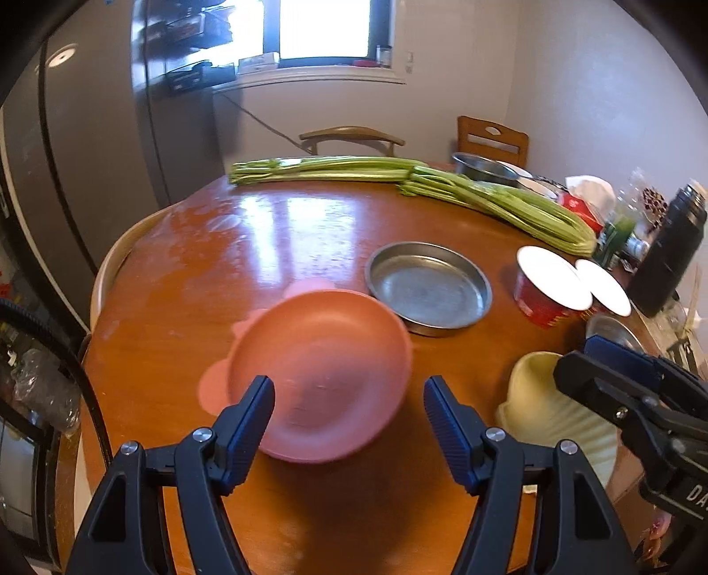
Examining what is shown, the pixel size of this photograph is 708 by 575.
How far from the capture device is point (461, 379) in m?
0.220

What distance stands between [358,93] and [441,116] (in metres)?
0.445

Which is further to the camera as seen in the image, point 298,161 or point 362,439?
point 298,161

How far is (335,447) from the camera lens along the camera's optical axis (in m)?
0.159

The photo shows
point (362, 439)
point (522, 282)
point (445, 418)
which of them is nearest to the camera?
point (445, 418)

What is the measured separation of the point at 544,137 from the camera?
0.840m

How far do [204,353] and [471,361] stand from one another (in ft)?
0.815

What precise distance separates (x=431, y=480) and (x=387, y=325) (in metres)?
0.130

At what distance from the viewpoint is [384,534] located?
13.4cm

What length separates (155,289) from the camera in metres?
0.280

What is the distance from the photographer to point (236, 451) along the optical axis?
0.228 ft

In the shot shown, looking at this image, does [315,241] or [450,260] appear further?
[315,241]

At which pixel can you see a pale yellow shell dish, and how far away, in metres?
(544, 398), 0.196 metres

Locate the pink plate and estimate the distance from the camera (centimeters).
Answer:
(319, 372), 21.4 centimeters

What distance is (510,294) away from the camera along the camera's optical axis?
0.983 feet

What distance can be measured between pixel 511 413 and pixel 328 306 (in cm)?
18.1

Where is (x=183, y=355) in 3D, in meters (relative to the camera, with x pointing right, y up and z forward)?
(-0.160, -0.045, 0.221)

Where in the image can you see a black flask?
(668, 252)

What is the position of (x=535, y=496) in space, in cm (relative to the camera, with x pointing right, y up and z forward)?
(15.0, -15.3, 14.2)

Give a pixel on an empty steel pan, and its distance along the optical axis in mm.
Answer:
(428, 288), 295 mm

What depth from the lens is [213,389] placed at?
7.63 inches
